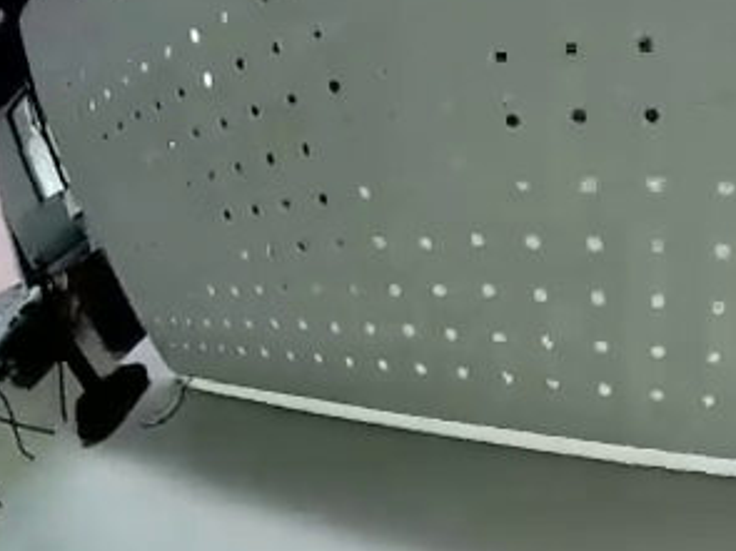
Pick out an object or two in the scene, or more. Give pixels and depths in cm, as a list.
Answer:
- board (667,158): 16.2 cm

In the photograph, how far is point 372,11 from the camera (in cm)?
19.5

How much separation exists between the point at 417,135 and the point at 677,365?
0.490 ft

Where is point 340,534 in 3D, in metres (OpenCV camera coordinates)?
(-0.020, 0.140, 0.267)

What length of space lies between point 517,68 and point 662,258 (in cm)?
9.1

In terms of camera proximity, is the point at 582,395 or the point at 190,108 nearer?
the point at 582,395

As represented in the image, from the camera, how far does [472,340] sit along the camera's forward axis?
0.258 meters

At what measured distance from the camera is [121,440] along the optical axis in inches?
17.36

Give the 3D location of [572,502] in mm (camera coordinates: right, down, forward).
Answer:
(101, 113, 232)

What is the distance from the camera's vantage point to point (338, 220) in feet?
0.863

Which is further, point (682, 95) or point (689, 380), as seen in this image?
point (689, 380)

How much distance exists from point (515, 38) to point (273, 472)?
28.9 cm

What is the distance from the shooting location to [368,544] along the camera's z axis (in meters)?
0.254

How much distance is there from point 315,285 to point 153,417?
25.5 centimetres

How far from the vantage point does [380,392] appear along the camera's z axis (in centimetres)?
32.1

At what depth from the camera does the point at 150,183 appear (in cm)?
33.4

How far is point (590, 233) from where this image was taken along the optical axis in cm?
19.4

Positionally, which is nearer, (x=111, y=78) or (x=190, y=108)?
(x=190, y=108)
